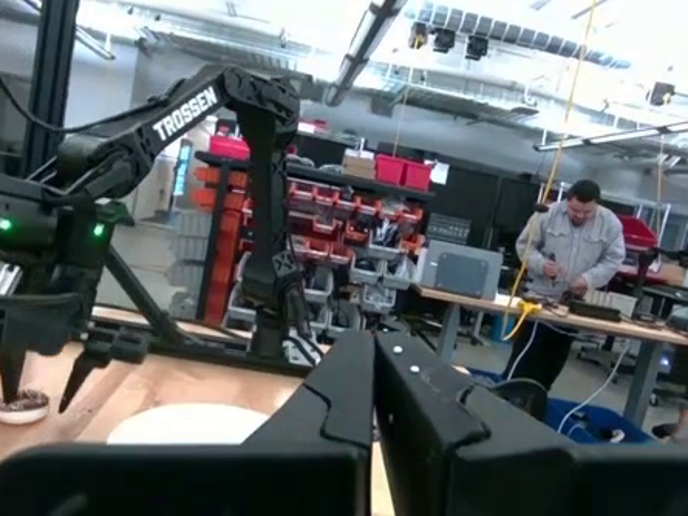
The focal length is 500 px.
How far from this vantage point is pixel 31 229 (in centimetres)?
41.2

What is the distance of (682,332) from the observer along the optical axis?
2.802m

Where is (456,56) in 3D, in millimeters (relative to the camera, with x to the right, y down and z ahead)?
(1002, -1801, 4451)

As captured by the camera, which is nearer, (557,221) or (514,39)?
(557,221)

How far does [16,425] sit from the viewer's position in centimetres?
45.9

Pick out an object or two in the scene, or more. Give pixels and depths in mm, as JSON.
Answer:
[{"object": "person", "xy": [580, 246], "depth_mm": 2538}]

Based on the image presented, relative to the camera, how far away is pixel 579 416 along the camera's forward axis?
2.835 meters

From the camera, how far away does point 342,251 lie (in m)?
2.437

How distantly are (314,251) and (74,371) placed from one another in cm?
191.2

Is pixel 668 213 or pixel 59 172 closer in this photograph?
pixel 59 172

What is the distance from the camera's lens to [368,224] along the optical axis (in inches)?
96.64

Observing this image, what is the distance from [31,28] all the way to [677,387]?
19.612 feet

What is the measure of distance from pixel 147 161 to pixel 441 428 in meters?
0.486

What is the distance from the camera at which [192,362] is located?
698 mm

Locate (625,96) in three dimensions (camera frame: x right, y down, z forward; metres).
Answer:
(2.556, -1.472, 4.585)

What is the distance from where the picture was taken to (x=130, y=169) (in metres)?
0.465

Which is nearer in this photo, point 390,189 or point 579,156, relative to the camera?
point 390,189

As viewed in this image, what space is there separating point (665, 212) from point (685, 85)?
126.1cm
